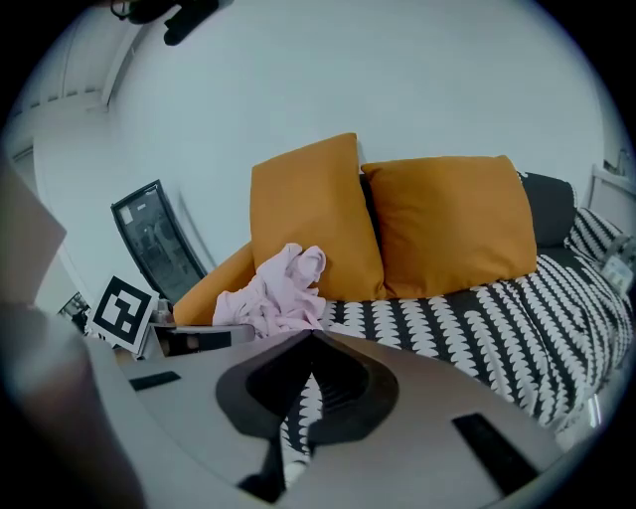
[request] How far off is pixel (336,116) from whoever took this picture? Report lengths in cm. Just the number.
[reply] 39.6
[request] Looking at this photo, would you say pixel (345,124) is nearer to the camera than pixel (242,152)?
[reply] Yes
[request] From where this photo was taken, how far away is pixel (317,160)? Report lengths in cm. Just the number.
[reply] 37.4
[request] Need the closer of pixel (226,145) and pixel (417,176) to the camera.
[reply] pixel (417,176)
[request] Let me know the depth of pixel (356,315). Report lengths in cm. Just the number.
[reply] 32.3
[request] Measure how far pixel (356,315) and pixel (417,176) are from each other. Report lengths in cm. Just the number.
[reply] 34.8
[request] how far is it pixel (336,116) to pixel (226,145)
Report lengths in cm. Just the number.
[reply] 50.6
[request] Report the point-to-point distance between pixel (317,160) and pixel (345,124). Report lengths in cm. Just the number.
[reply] 19.9
